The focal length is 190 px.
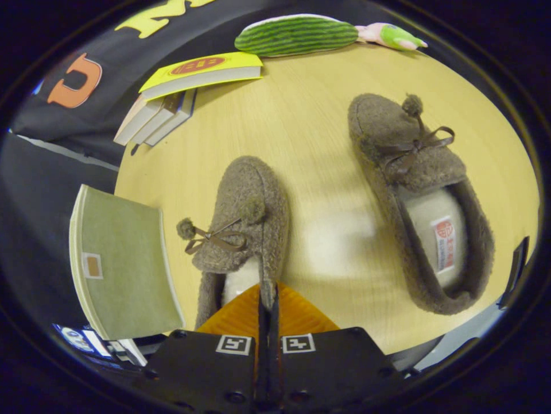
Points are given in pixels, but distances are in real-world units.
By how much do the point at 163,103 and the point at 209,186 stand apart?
0.963 ft

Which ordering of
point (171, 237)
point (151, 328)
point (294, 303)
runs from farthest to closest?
point (171, 237) → point (151, 328) → point (294, 303)

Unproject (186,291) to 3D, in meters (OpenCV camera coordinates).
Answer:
(-0.148, 0.162, 0.261)

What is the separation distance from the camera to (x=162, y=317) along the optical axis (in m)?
0.215

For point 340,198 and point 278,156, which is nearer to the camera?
point 340,198

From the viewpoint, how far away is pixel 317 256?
7.15 inches

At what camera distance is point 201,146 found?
1.049 feet

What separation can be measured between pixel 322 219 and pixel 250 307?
0.400ft

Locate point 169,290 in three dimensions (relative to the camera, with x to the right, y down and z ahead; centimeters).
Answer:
(-18.4, 16.5, 26.1)

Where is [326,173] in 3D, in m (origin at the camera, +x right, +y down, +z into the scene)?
(0.056, -0.041, 0.197)

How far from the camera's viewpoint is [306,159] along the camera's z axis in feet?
0.701

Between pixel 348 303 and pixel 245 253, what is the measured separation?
119 mm

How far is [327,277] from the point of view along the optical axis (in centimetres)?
17.2

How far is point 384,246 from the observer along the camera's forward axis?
0.153 meters

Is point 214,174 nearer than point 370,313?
No

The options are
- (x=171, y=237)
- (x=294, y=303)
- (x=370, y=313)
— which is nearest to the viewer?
(x=294, y=303)

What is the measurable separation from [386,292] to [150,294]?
325mm

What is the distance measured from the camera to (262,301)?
0.114m

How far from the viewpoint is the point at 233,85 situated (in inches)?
13.13

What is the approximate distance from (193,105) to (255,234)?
459 mm

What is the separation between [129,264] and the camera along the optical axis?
21.2cm

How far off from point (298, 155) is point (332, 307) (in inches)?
7.83

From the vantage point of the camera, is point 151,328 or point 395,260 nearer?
point 395,260
